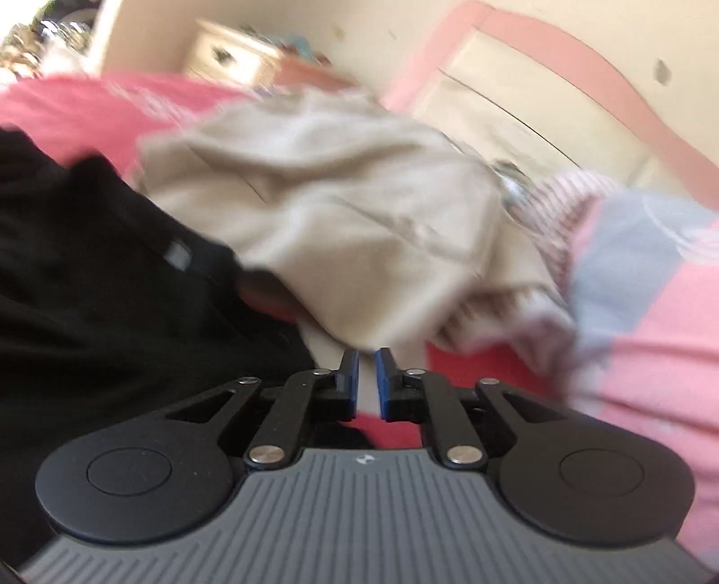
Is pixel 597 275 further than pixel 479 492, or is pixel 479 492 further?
pixel 597 275

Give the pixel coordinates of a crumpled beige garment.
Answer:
(336, 216)

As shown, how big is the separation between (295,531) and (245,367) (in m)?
0.134

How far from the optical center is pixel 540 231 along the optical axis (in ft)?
1.055

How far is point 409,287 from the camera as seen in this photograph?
0.718ft

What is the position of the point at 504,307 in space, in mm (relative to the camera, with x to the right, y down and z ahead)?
(105, 8, 238)

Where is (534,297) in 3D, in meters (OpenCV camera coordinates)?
(0.128, 0.000, 0.233)

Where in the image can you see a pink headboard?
(539, 68)

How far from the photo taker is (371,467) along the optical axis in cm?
5.7

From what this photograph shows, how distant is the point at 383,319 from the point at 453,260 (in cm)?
6.9

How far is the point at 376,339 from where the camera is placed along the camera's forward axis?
0.201 m

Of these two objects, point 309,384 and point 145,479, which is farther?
point 309,384

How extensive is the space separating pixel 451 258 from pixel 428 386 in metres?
0.158

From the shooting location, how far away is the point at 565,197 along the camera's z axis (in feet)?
1.000

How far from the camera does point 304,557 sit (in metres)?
0.037

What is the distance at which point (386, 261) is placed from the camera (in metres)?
0.222

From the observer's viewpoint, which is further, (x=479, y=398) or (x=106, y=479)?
(x=479, y=398)

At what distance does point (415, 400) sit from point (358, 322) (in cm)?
11.7

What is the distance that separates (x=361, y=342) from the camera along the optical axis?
20.1cm

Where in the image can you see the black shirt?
(89,292)
